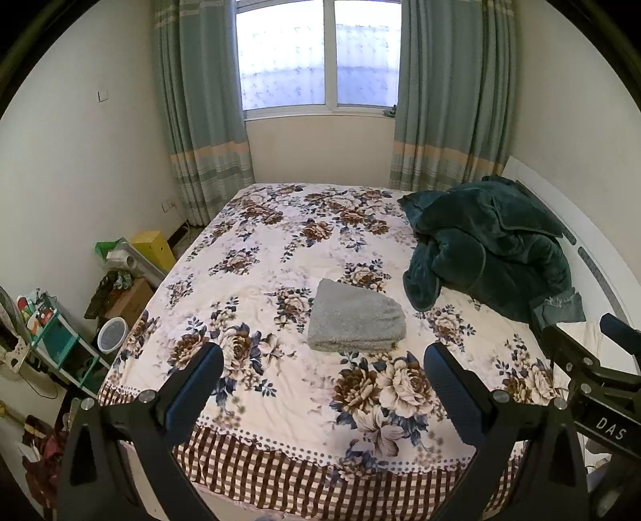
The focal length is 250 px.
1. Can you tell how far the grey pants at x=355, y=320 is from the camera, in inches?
31 in from the camera.
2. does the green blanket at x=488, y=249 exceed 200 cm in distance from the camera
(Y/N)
N
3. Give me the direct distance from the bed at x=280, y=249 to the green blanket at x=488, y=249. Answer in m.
Roughly 0.94 m in a straight line.
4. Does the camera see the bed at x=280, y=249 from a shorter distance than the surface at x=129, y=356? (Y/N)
N
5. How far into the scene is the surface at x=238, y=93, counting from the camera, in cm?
That's 148 cm.
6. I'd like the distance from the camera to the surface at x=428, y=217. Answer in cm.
It's 97 cm away.
